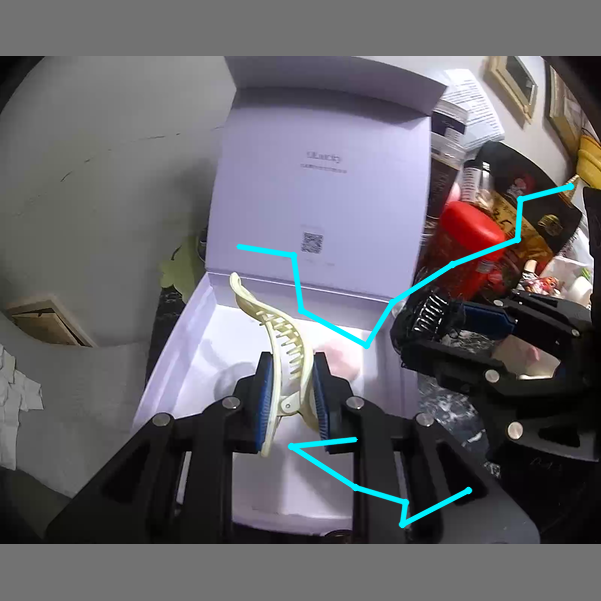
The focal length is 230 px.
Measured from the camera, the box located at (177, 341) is 0.197 metres away.
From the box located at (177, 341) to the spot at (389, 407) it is 0.221 metres.
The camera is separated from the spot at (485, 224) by 0.206 metres.
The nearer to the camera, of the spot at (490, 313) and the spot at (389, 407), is the spot at (490, 313).
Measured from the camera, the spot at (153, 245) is 0.378 metres away.
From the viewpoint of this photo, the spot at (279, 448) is 0.181 metres away.
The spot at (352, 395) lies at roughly 0.086 metres from the camera.
